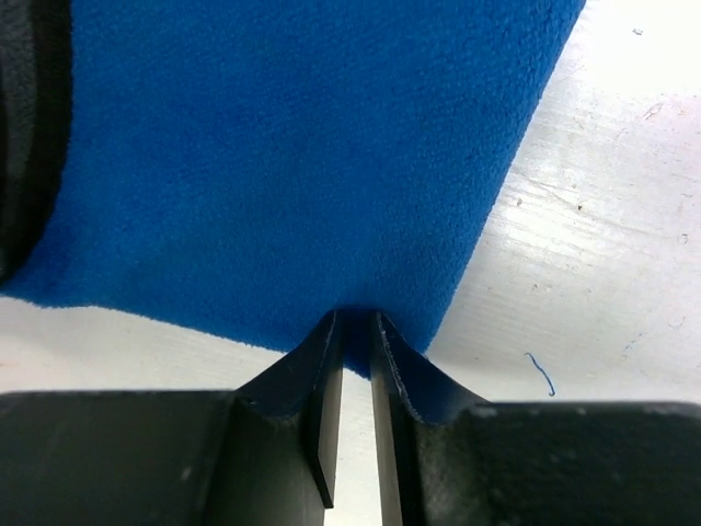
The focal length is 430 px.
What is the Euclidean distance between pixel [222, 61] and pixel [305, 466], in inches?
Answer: 4.3
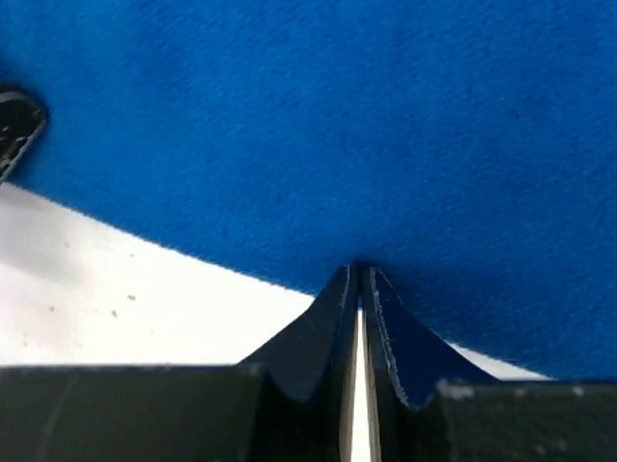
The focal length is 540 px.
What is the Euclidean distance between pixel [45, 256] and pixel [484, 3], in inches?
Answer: 7.7
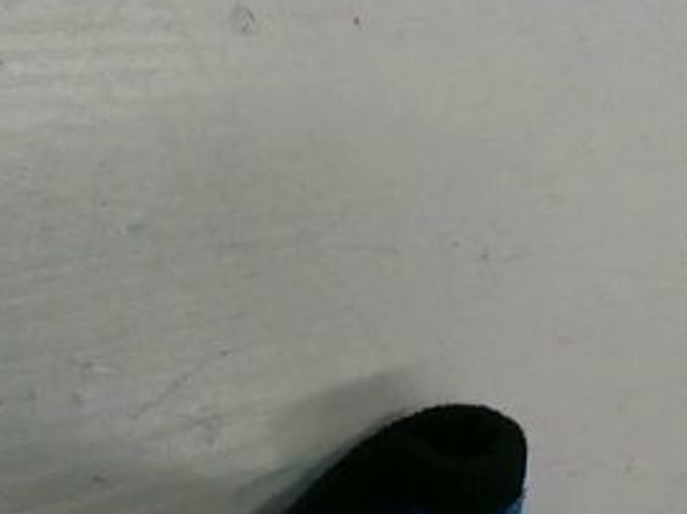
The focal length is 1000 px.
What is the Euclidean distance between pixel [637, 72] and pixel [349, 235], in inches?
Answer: 2.7
